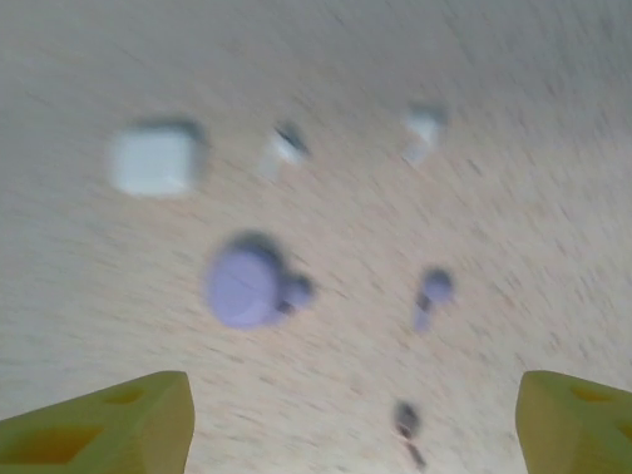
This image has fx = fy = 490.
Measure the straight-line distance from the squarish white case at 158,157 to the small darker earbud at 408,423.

215 mm

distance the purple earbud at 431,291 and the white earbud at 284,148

119 mm

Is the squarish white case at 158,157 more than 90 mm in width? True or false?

false

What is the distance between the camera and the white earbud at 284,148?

292 mm

